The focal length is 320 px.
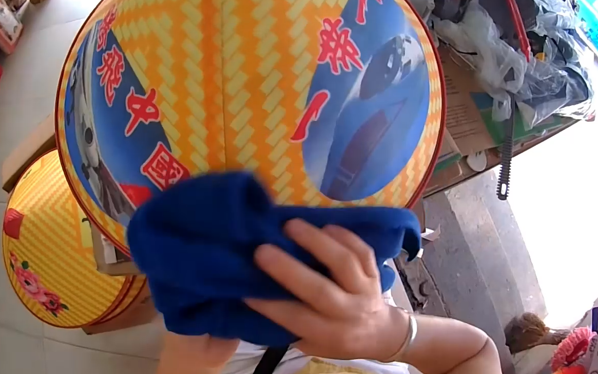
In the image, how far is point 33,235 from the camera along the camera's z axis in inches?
16.01

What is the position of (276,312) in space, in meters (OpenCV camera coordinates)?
(-0.014, 0.085, 0.201)

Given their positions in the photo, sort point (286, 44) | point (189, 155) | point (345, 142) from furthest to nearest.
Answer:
point (345, 142), point (189, 155), point (286, 44)

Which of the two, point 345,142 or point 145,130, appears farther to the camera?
point 345,142

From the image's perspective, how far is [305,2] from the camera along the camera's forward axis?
162mm

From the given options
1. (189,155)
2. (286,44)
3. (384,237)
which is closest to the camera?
(286,44)

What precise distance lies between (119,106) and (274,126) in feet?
0.355

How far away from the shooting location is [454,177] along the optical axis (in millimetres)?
434

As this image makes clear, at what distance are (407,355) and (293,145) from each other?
0.784 ft

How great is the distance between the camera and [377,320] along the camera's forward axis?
23.5 centimetres

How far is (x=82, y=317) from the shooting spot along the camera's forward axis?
1.577 feet

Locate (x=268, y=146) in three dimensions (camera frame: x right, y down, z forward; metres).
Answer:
(-0.019, -0.025, 0.192)

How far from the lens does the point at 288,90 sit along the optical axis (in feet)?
0.588

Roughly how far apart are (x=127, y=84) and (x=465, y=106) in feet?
1.599

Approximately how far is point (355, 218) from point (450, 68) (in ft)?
1.320

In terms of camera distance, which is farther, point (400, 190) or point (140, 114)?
point (400, 190)

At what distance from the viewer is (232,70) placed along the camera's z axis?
16.5 cm

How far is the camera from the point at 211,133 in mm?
182

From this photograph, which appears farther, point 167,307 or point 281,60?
point 167,307

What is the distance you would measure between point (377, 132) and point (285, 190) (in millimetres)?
81

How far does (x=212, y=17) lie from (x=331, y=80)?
82 millimetres

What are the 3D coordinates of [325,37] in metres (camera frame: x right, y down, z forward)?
(0.017, -0.090, 0.177)

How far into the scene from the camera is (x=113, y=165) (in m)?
0.205
